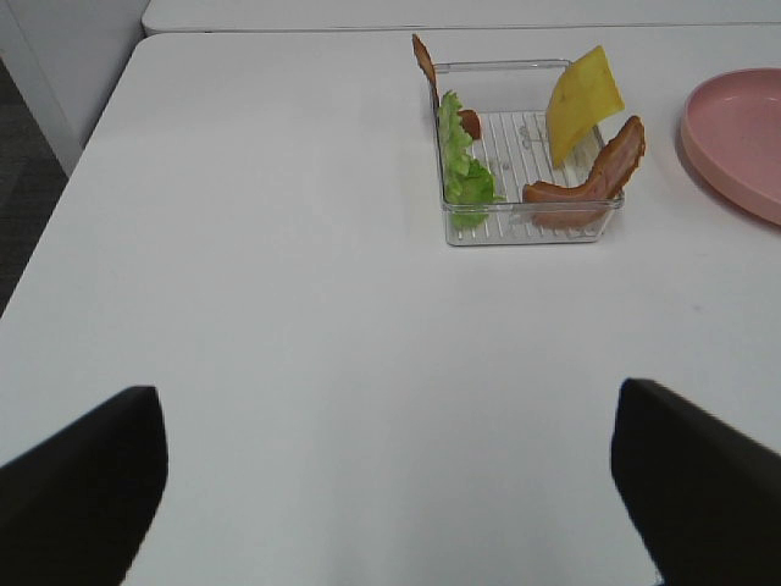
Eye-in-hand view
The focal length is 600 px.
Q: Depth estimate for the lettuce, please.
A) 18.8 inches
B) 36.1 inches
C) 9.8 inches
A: A
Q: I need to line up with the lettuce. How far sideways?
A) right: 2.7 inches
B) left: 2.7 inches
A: A
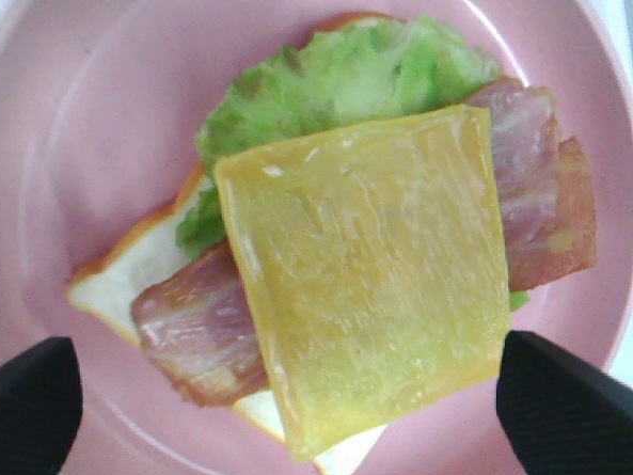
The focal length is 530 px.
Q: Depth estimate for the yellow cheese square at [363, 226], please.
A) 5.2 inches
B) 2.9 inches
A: A
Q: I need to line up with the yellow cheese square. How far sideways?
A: Right: 0.7 inches.
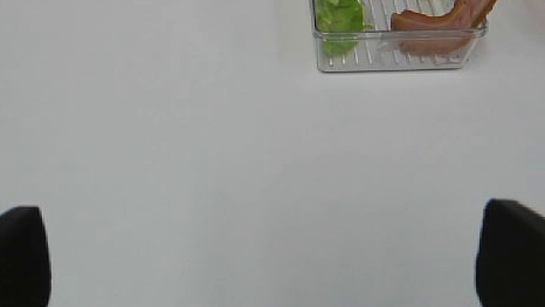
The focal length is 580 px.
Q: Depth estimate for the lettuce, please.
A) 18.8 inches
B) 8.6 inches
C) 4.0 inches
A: A
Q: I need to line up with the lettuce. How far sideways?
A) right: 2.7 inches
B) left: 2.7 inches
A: A
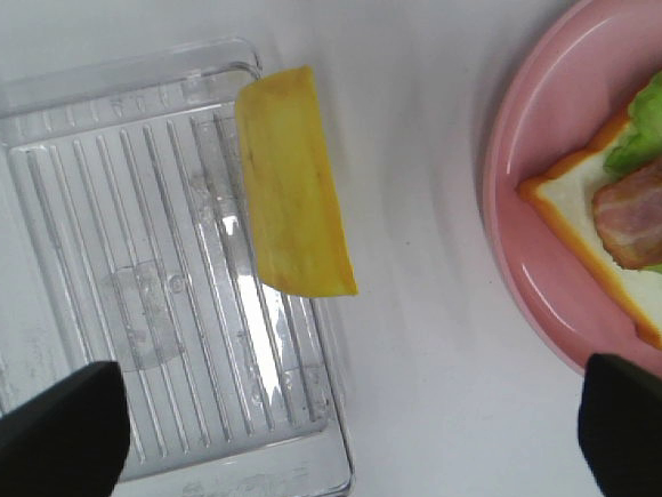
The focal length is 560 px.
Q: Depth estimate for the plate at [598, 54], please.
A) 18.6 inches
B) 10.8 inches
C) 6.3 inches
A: B
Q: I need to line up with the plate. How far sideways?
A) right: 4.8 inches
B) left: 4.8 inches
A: A
